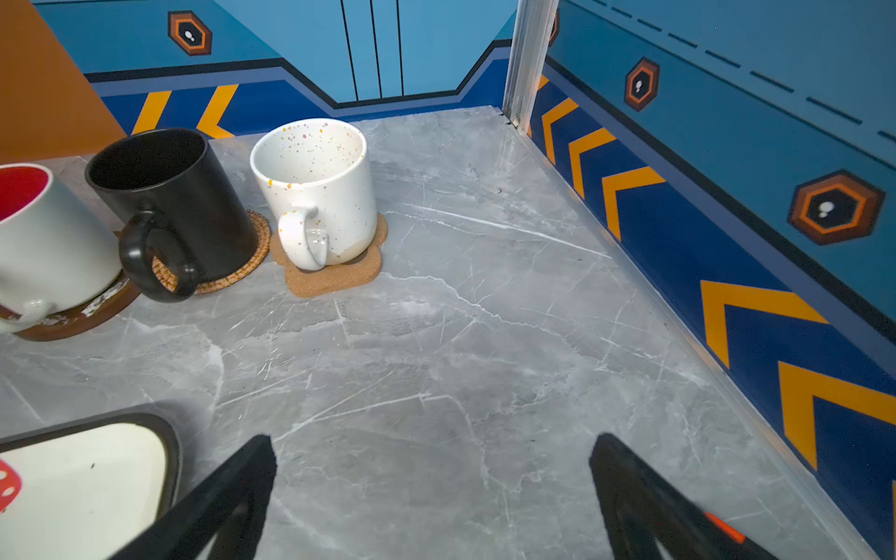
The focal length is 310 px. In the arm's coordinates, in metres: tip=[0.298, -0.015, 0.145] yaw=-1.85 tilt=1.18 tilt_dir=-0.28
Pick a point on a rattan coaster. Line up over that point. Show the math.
Rattan coaster: pixel (220, 283)
Spot straight below the gripper: (432, 507)
Gap right in the picture: about -0.195 m
Gap up in the picture: about 0.159 m
Picture right, in the arm's axes = (cos(yaw), sin(yaw)) = (cos(-1.85), sin(-1.85)) = (-0.276, -0.961)
Picture up, in the arm's axes = (-sin(yaw), cos(yaw)) = (0.961, -0.276)
Move = gap right * picture right + gap up * picture up = -0.195 * (-0.276, -0.961) + 0.159 * (0.961, -0.276) = (0.207, 0.144) m
Goal = tip + move = (0.298, -0.015) + (0.207, 0.144) = (0.505, 0.129) m
Length of the move = sqrt(0.207^2 + 0.144^2) = 0.252 m
Lined up already (within 0.02 m)? 0.252 >= 0.02, so no
